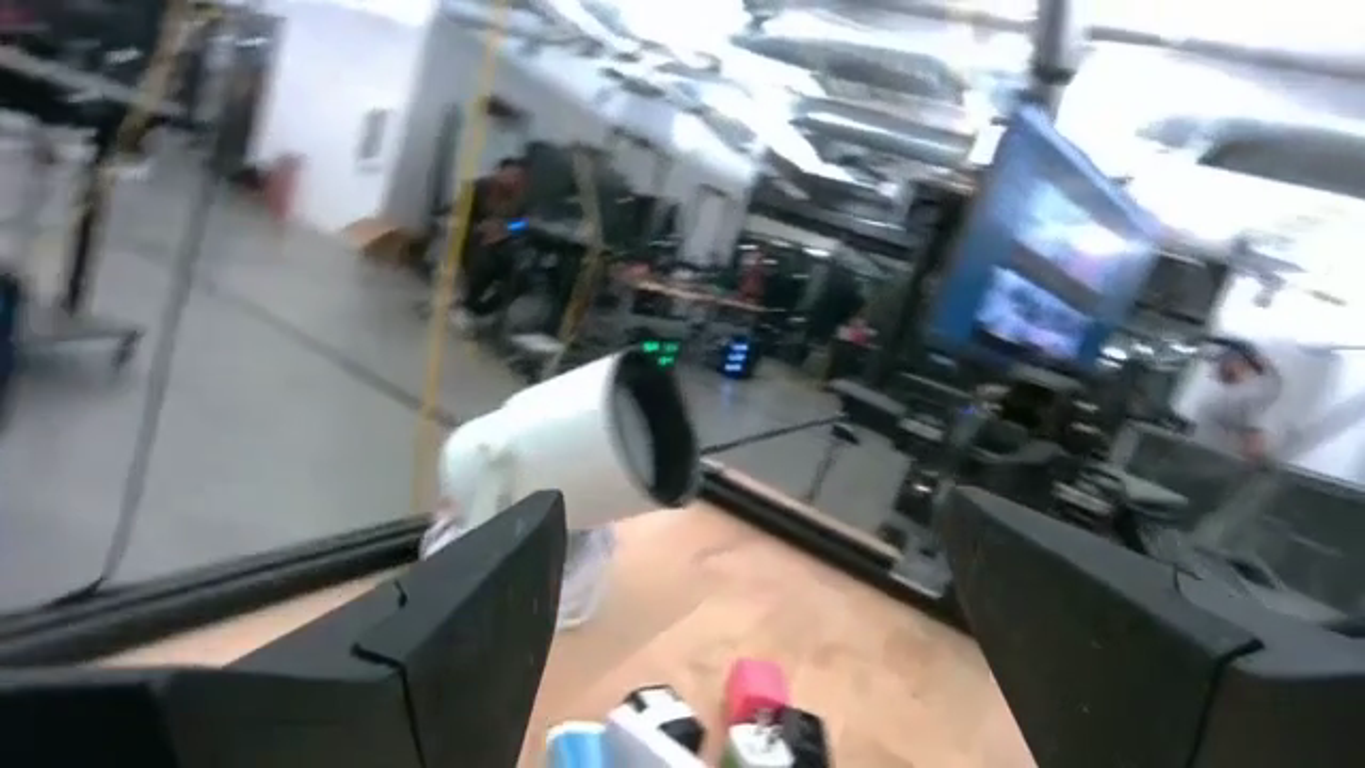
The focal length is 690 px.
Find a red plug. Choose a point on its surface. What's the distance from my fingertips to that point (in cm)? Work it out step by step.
Where the fingertips would meet: at (752, 512), depth: about 11.0 cm
Red plug: at (756, 683), depth: about 42.7 cm
Ahead = object depth - fingertip depth = 42.7 - 11.0 = 31.7 cm
Right of the fingertips: about 3.2 cm
Down from the fingertips: about 16.2 cm
Total distance = sqrt(ahead^2 + right^2 + down^2) = sqrt(31.7^2 + 3.2^2 + 16.2^2) = 35.7 cm
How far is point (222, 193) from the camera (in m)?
5.773
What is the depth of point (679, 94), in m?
5.346
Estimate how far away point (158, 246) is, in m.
4.224
